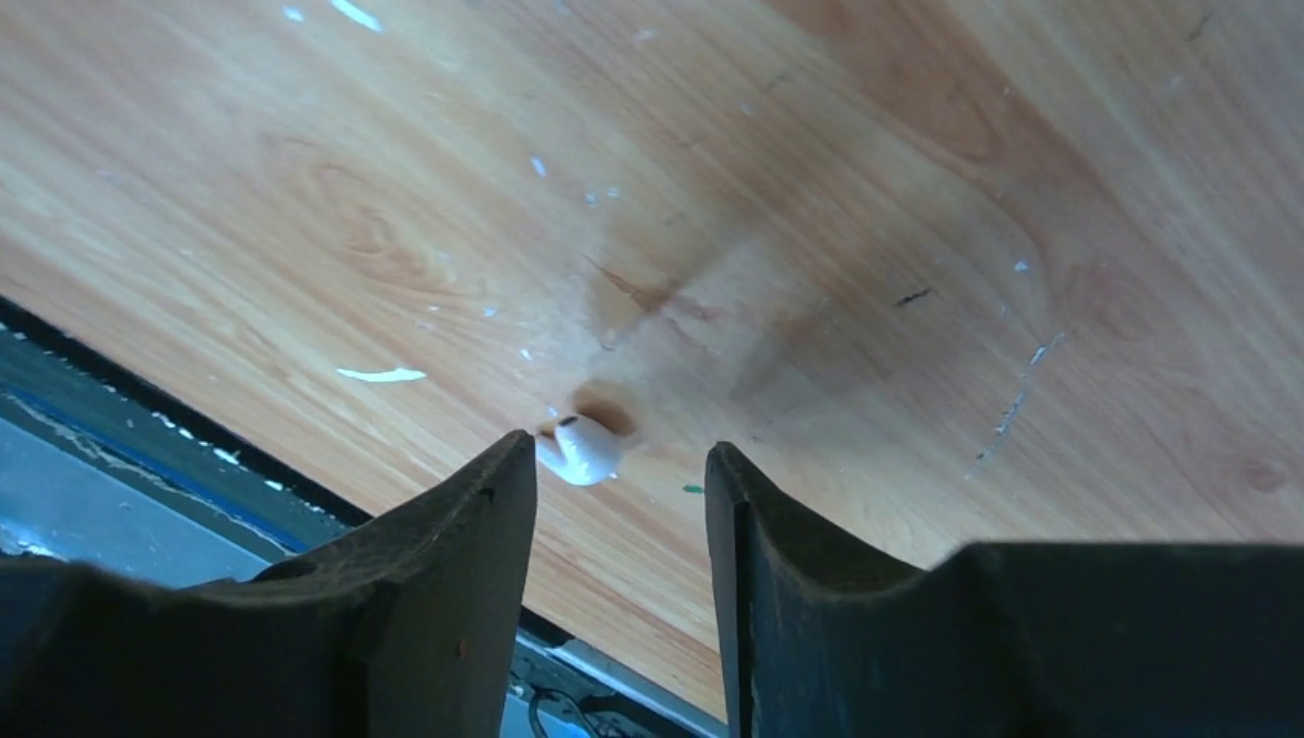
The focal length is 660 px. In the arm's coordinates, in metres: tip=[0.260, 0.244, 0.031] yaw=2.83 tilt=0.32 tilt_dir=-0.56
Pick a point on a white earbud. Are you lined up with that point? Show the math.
White earbud: at (582, 452)
Where the gripper would land: (640, 396)
Offset right in the image ≈ -0.013 m
Offset up in the image ≈ -0.017 m
Image right, in the arm's axes = (cos(yaw), sin(yaw)) = (cos(2.83), sin(2.83)) = (-0.952, 0.307)
Image up, in the arm's axes = (-sin(yaw), cos(yaw)) = (-0.307, -0.952)
Move = offset right × image right + offset up × image up = -0.013 × (-0.952, 0.307) + (-0.017) × (-0.307, -0.952) = (0.018, 0.012) m
Goal = tip + move = (0.260, 0.244) + (0.018, 0.012) = (0.278, 0.256) m
Length of the move = √(0.018² + 0.012²) = 0.022 m
Lined up (within 0.02 m)? 0.022 ≥ 0.02, so no
